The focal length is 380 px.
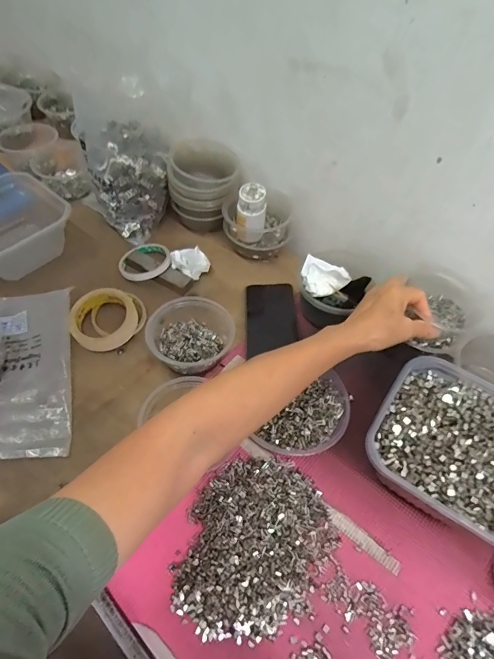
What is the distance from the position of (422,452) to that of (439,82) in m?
0.392

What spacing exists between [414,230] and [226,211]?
28.0cm

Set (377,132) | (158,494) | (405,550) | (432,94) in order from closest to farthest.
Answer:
1. (158,494)
2. (405,550)
3. (432,94)
4. (377,132)

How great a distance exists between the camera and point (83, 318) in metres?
0.573

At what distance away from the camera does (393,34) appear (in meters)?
0.461

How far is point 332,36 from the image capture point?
19.77 inches

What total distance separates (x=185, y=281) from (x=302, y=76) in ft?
1.010

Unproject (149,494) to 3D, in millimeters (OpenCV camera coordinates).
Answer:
(-70, 119, 260)

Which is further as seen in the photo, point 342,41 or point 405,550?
point 342,41

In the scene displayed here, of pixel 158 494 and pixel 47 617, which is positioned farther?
pixel 158 494

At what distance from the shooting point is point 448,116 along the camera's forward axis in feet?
1.553

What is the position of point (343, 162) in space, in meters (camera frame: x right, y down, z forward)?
(0.129, -0.225, 0.574)

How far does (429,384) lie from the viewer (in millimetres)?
464

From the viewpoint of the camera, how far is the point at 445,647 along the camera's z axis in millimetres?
358

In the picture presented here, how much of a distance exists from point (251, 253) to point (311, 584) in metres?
0.484

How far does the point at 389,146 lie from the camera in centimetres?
52.9

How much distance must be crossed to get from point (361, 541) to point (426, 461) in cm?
11.3

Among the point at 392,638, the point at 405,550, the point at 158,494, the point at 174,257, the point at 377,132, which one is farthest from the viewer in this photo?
the point at 174,257

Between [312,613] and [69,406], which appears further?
[69,406]

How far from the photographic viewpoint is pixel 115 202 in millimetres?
649

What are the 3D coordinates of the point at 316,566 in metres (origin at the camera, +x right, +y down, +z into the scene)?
(0.073, 0.252, 0.390)

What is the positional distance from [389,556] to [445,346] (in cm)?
27.3

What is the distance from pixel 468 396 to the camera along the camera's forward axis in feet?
1.485
